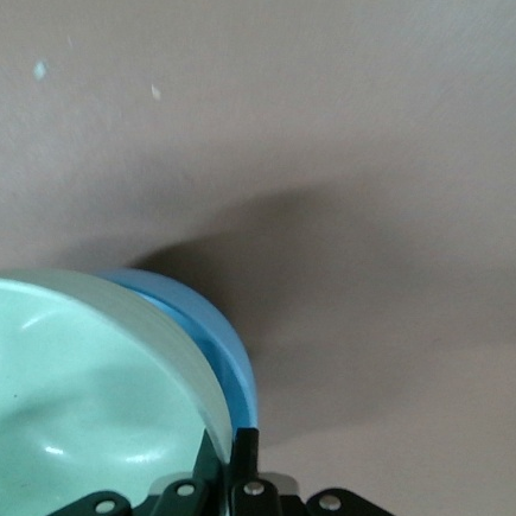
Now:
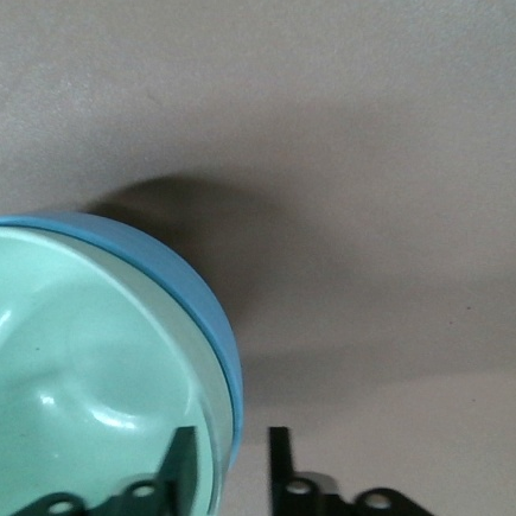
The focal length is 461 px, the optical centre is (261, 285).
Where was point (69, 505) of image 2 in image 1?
on the gripper
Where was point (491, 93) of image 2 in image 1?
[450, 173]
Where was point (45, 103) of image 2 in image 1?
[105, 176]
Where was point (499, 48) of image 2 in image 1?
[454, 141]
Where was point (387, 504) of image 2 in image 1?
on the gripper
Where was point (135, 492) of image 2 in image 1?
on the gripper
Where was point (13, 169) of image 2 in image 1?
[77, 225]
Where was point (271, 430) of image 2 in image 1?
on the gripper
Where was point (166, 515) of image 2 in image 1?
on the gripper
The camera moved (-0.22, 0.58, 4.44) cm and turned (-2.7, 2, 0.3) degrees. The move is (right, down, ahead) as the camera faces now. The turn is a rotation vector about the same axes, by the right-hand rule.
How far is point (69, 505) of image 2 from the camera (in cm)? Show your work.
Same point in image 1: it moves with the camera, so can't triangulate
Depth by eye ≈ 10.9 cm
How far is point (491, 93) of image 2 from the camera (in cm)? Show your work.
Same point in image 1: (450, 173)
Lens distortion: small
Without the rotation = (450, 173) rotated by (2.7, -2, -0.3) degrees = (433, 150)
Parallax in x = 433 - 491 = -58 px
Pixels from centre = 433 - 261 = 172 px
Depth = (focal length * move right - pixels from centre * move ahead) / parallax = (461 * (-0.22) - 172 * 4.44) / (-58) = (-101.42 - 763.68) / (-58) = -865.1 / (-58) = 14.9 cm
